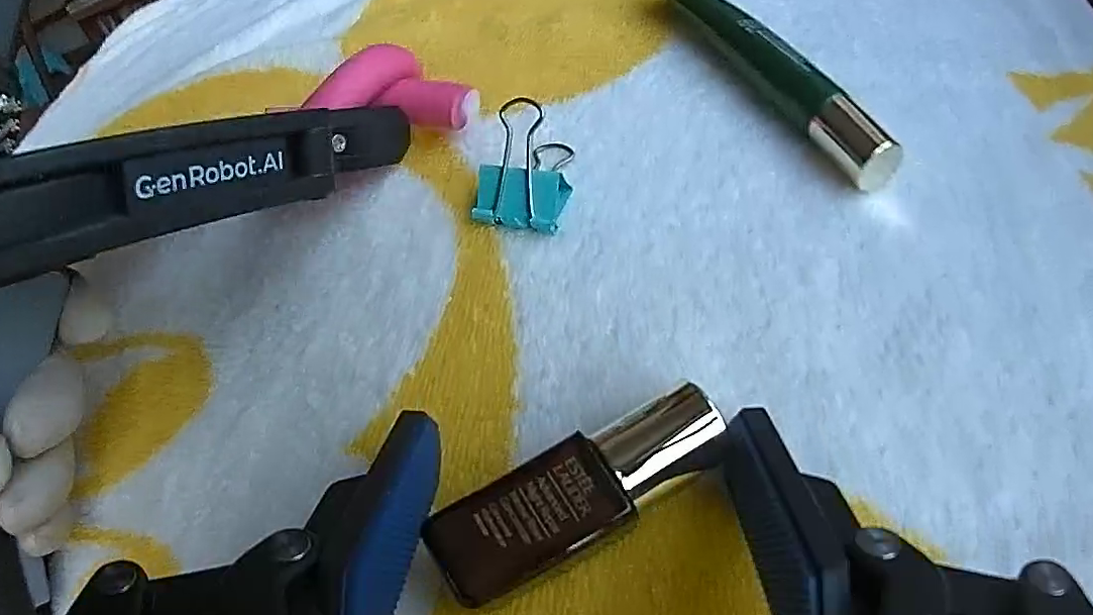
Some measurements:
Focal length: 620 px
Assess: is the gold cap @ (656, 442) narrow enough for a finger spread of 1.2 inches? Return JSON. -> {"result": true}
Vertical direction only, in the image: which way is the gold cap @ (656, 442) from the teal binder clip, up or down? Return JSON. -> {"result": "down"}
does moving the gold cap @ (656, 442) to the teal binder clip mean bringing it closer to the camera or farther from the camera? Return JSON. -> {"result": "farther"}
